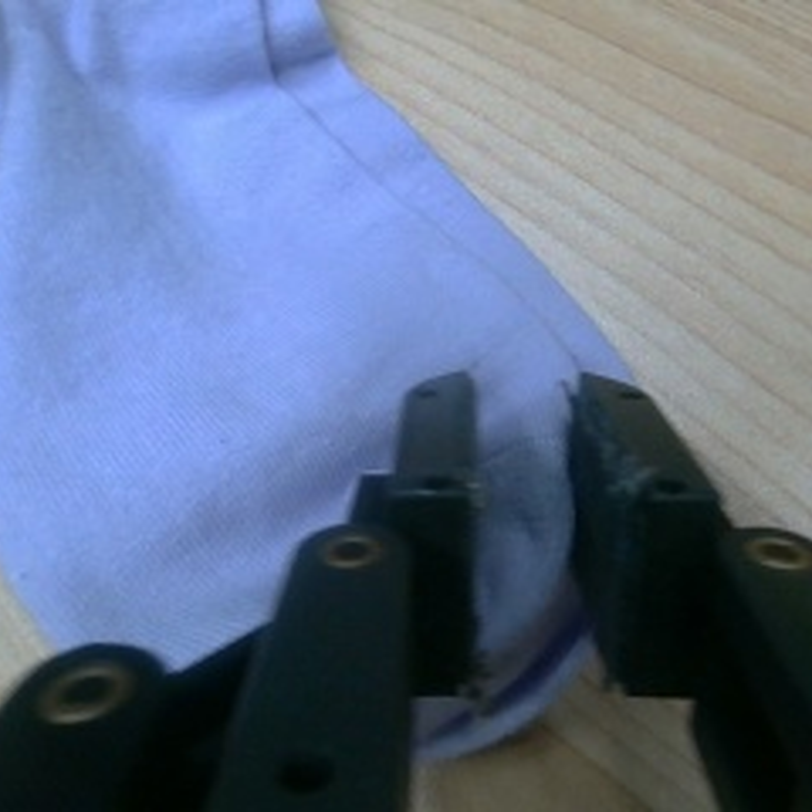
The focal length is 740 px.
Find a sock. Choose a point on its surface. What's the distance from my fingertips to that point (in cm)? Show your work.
Where the fingertips would meet: at (506, 448), depth ≈ 11.2 cm
Sock: at (238, 262), depth ≈ 11.6 cm
Forward = object depth − fingertip depth = 11.6 − 11.2 = 0.4 cm
Right of the fingertips ≈ -4.2 cm
Down from the fingertips ≈ -2.9 cm
Distance = √(forward² + right² + down²) = √(0.4² + (-4.2)² + (-2.9)²) = 5.1 cm
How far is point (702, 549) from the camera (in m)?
0.072
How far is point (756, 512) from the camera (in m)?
0.114
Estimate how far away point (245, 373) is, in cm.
10.1
